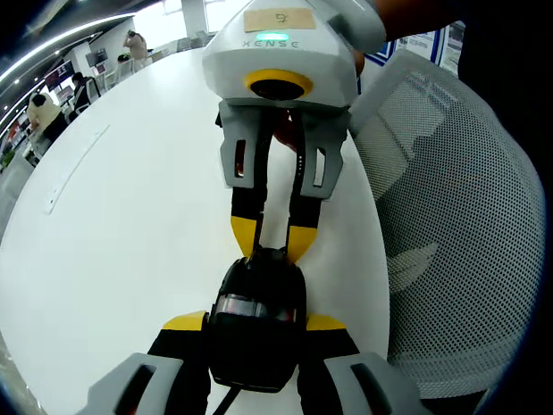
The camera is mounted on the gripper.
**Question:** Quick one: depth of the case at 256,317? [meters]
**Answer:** about 0.069 m

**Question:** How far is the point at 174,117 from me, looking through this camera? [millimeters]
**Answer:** about 317 mm

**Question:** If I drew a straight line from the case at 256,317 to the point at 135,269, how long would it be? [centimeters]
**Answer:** about 16.4 cm

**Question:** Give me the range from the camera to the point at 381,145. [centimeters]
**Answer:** about 25.8 cm

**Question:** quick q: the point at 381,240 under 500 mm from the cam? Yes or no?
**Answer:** yes

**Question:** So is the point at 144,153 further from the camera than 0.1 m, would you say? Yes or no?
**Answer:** yes

